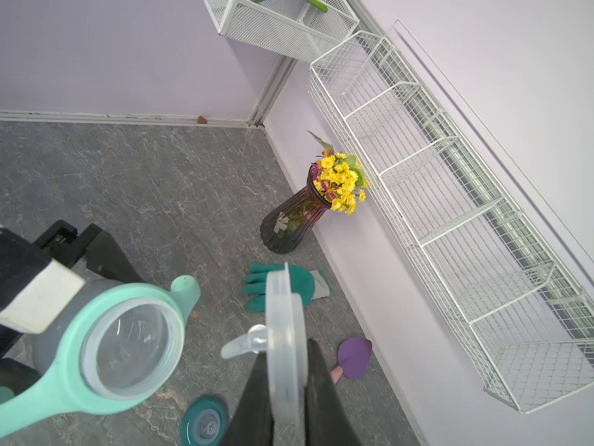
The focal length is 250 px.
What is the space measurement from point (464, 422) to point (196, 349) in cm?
54.5

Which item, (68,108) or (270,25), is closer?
(270,25)

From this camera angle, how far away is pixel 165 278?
44.0 centimetres

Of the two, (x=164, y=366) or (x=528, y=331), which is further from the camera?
(x=528, y=331)

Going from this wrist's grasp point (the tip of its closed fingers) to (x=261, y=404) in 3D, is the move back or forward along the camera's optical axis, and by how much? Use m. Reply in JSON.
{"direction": "back", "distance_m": 0.031}

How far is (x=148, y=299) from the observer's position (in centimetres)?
14.9

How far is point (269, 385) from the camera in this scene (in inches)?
2.81

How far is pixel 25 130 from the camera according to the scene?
0.413m

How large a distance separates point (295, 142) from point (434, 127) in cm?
35.8

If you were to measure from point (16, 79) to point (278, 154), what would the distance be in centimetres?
55.8

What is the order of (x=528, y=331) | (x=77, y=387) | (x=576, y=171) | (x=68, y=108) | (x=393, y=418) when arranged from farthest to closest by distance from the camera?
(x=393, y=418) > (x=68, y=108) > (x=528, y=331) > (x=576, y=171) > (x=77, y=387)

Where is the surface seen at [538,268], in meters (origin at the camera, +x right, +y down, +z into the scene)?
(0.372, 0.065, 0.406)

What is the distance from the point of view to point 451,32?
1.396 feet

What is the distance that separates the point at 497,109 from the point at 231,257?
530 mm

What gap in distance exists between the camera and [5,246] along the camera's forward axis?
112mm

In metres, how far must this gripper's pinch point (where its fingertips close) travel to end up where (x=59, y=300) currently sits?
0.129

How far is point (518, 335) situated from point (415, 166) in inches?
12.63

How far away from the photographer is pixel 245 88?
677 millimetres

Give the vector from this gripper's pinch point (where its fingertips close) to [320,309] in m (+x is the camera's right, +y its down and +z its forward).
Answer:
(0.059, 0.143, 0.506)

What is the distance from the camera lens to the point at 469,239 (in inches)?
18.80

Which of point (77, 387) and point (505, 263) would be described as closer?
point (77, 387)

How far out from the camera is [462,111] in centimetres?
43.4

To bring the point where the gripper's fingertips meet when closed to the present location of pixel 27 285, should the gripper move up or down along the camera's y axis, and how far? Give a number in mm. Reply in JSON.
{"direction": "up", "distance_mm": 19}

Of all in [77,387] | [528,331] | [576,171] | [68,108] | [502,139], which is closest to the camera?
[77,387]

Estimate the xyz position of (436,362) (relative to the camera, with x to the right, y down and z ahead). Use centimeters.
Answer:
(29.0, 27.3, 54.6)

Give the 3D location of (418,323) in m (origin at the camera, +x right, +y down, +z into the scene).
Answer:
(0.262, 0.201, 0.558)

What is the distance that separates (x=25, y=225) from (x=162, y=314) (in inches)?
15.54
